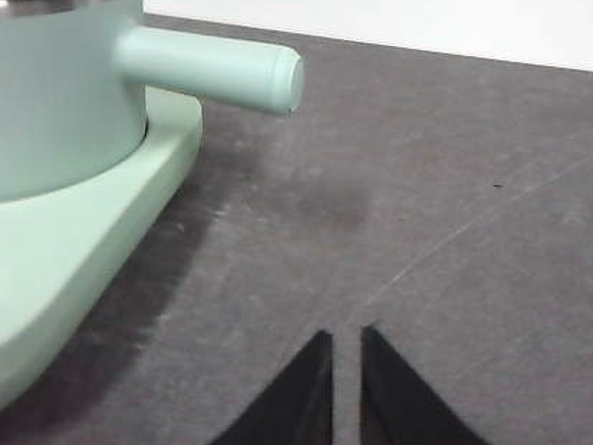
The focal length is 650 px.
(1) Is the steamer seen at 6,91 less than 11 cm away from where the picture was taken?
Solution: no
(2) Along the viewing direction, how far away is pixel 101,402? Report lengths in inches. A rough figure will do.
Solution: 11
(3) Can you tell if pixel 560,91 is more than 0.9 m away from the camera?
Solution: no
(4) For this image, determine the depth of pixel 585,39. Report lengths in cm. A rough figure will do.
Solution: 66
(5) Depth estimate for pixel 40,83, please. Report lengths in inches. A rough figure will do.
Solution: 11
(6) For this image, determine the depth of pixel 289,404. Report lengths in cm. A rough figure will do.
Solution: 9
